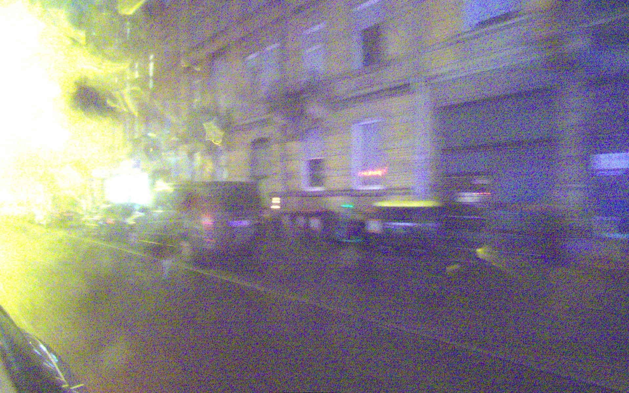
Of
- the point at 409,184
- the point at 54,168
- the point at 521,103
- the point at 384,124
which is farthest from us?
the point at 54,168

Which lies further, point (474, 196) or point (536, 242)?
point (474, 196)

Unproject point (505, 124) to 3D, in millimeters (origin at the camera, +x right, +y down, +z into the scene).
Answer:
(4639, -1637, 7740)

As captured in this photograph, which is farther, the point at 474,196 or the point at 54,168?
the point at 54,168

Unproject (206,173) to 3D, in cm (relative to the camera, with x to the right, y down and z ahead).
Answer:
(-494, -101, 1572)

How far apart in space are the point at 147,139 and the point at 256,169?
9207 millimetres

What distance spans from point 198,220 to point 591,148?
8.32 m

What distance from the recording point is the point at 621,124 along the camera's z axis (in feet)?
21.1

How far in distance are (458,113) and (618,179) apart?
3.45 meters

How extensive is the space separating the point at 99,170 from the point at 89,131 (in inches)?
256

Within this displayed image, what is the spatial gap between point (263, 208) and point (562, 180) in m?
6.75

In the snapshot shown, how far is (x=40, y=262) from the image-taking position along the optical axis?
7.70 metres

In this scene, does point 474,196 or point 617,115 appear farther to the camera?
point 474,196

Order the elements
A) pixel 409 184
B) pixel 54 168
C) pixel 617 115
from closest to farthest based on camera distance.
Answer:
pixel 617 115, pixel 409 184, pixel 54 168

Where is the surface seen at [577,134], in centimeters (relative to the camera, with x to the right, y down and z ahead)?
(546, -120, 667)

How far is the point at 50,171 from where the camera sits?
126 feet

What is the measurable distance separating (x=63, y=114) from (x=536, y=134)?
4125 centimetres

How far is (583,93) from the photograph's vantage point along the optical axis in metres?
6.62

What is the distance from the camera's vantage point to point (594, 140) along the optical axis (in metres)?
6.68

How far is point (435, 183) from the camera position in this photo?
8559 mm

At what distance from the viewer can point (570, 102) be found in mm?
6761

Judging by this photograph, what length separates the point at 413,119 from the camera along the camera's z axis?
352 inches

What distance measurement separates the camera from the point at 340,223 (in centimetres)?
1030
